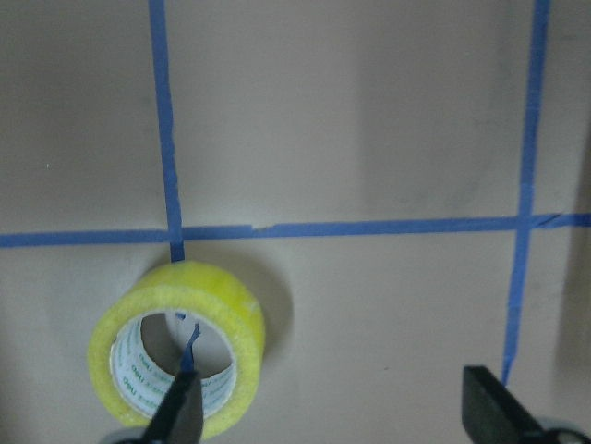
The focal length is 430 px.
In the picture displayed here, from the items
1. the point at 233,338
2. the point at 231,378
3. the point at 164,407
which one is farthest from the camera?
the point at 231,378

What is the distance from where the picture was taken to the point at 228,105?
0.285m

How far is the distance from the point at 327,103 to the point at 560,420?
0.302m

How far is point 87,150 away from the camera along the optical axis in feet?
0.961

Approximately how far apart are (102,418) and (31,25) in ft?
0.953

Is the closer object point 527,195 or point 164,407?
point 164,407

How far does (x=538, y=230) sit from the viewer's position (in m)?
0.300

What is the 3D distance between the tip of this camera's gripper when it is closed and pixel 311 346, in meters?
0.165

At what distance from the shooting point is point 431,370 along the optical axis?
0.324 metres

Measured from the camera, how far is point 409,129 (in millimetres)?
286

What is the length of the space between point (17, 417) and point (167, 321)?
0.152 metres

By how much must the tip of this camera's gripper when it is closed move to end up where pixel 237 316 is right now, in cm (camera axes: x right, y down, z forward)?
(-4.9, 0.0, 10.7)

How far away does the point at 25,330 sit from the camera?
1.060 feet

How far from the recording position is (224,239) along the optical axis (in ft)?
1.001

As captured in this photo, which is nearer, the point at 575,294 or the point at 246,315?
the point at 246,315

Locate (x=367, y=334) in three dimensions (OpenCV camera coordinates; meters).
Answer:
(0.053, 0.082, 0.319)

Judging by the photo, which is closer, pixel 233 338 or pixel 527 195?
pixel 233 338

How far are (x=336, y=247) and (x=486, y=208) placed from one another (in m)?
0.107

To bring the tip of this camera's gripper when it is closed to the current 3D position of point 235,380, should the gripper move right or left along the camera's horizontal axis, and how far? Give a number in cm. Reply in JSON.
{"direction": "left", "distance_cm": 5.1}

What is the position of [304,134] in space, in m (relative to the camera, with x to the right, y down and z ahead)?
(0.005, -0.060, 0.288)

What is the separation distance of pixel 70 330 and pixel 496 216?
12.67 inches

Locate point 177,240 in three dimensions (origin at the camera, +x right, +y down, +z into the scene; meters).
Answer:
(-0.085, 0.012, 0.306)

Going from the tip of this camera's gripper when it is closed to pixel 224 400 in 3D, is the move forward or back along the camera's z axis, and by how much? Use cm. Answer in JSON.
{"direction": "forward", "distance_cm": 12.1}

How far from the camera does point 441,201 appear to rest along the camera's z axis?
296mm

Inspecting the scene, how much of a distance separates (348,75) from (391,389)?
0.762 feet

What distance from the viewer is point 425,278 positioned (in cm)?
30.9

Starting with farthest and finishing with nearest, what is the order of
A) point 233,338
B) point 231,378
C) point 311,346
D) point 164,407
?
point 311,346 > point 231,378 > point 233,338 > point 164,407
